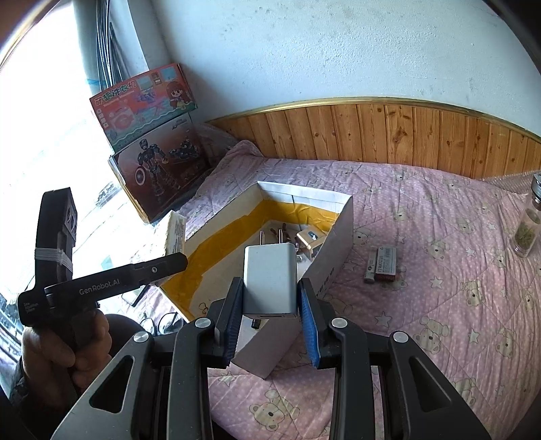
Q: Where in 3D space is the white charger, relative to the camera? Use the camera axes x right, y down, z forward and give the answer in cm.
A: [0.0, 3.6, 10.8]
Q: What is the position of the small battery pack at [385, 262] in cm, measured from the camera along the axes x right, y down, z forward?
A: [20.9, 5.9, 33.1]
